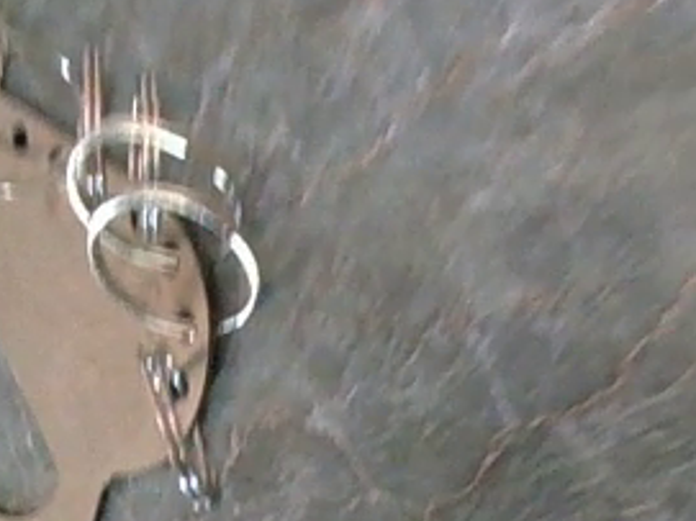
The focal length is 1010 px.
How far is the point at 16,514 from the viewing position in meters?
0.17

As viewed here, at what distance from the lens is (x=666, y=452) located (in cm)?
10.0

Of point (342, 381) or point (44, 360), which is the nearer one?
point (342, 381)

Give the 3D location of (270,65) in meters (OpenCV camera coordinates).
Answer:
(-0.009, -0.025, 0.138)

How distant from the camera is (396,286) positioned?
124 millimetres

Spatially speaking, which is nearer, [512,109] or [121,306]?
[512,109]

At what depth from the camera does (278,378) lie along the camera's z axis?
137mm

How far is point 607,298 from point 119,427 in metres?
0.08

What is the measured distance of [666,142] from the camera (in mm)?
101

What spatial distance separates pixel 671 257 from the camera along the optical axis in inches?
3.96

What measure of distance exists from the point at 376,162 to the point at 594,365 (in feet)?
0.12

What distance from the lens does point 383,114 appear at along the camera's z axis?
12.5cm

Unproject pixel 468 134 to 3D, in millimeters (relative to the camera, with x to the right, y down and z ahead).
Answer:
(14, -15, 117)

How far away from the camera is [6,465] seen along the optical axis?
0.18 meters
